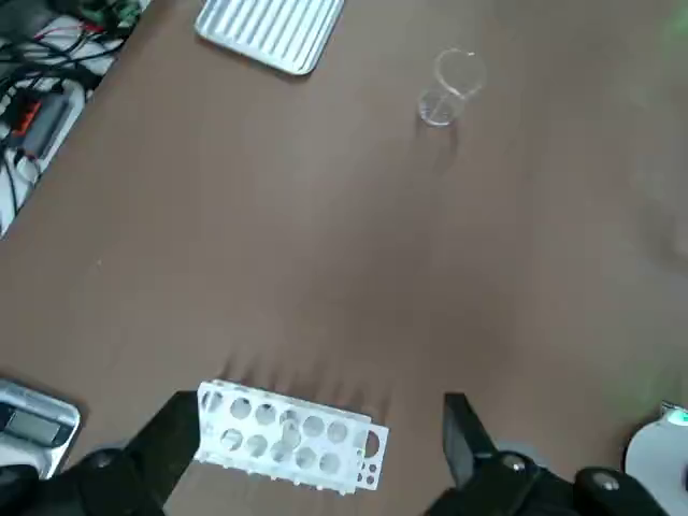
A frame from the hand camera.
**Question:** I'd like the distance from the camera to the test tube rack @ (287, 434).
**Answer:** 0.470 m

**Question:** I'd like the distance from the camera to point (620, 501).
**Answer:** 0.082 m

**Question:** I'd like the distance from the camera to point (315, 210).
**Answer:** 0.631 m

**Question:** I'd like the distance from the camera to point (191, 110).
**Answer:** 0.634 m

